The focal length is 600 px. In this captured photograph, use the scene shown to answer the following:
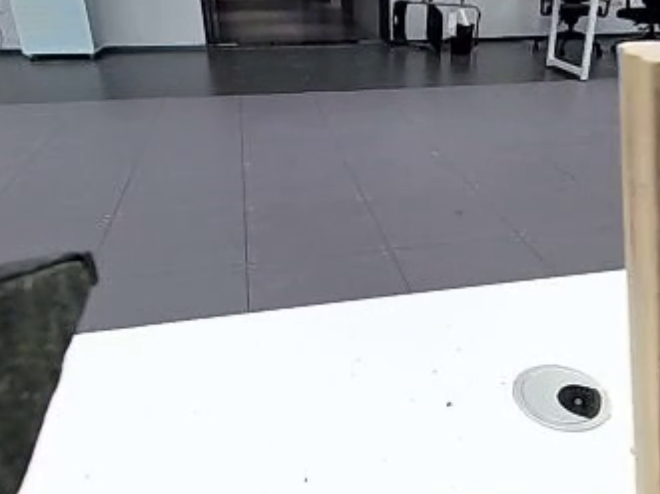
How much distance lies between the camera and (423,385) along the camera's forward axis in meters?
0.40

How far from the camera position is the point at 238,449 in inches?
14.18

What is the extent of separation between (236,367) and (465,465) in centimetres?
17.2

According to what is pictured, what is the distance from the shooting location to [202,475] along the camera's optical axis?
1.133 feet

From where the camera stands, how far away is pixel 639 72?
0.12 m

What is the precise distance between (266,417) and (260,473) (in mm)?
44

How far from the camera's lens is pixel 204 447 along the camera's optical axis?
0.36 metres

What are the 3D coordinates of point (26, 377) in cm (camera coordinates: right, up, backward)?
(-4.0, -1.8, -8.9)

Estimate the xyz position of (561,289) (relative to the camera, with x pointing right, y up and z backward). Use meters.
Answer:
(0.196, -0.036, -0.490)

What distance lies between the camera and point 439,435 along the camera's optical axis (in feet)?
1.17

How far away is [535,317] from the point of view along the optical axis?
45.6 cm

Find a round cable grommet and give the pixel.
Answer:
[563, 397]

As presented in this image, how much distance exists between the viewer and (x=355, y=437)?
1.181ft
